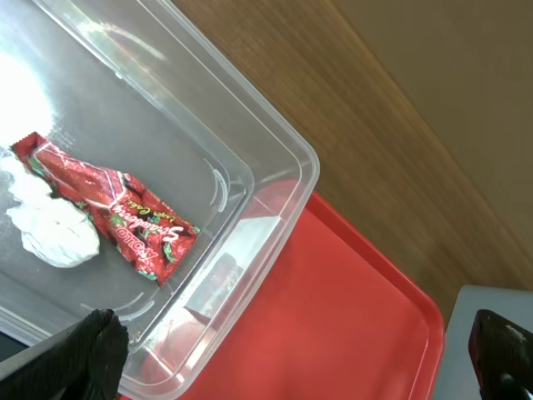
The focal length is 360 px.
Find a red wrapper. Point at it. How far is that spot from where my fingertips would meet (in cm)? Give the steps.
Where the fingertips would meet: pixel (294, 329), depth ≈ 9.5 cm
Red wrapper: pixel (153, 237), depth ≈ 27.5 cm
Forward = object depth - fingertip depth = 27.5 - 9.5 = 18.0 cm
Right of the fingertips ≈ -10.9 cm
Down from the fingertips ≈ -0.6 cm
Distance = √(forward² + right² + down²) = √(18.0² + (-10.9)² + (-0.6)²) = 21.1 cm
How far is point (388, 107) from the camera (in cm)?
47.9
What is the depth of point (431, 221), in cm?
48.8
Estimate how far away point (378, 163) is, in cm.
45.0
